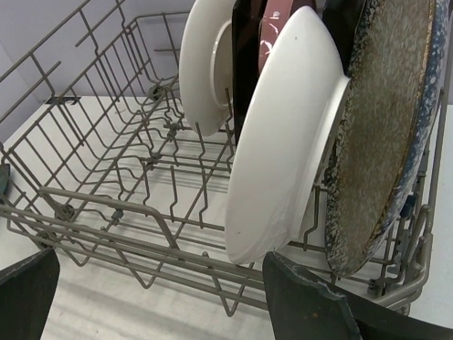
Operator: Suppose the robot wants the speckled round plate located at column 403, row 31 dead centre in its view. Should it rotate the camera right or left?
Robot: right
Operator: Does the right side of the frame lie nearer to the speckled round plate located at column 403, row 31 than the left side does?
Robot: yes
